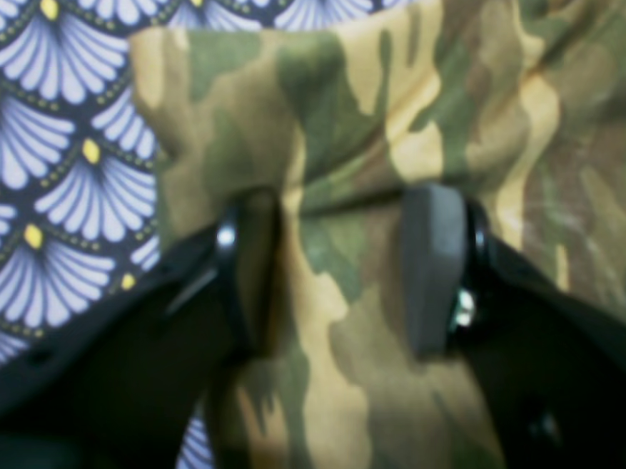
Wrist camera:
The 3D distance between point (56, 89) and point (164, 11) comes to 4.8 cm.
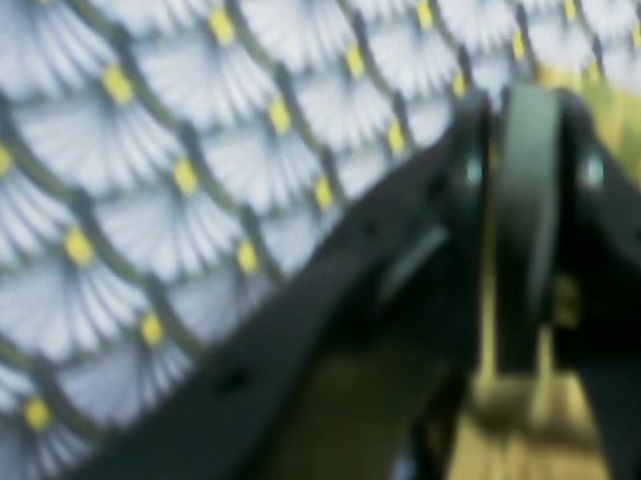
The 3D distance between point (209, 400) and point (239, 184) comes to 12.4 cm.
